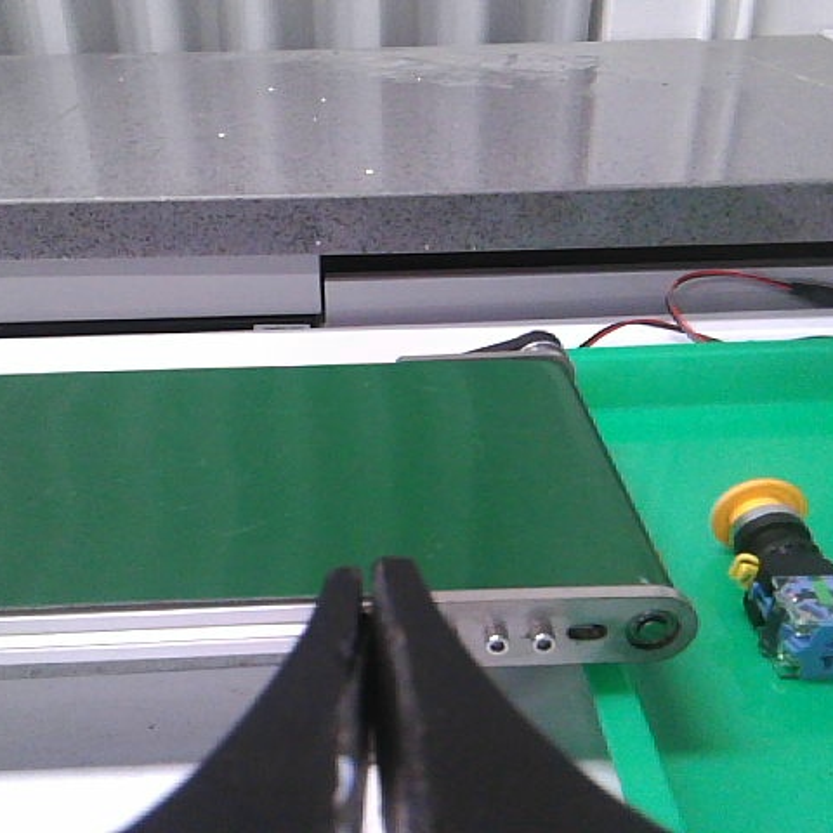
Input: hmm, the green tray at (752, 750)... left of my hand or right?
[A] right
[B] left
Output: A
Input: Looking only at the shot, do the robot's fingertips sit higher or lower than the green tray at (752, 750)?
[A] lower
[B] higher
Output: B
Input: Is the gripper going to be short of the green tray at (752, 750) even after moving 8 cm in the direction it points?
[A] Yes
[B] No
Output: A
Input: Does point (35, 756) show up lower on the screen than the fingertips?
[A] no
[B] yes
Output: B
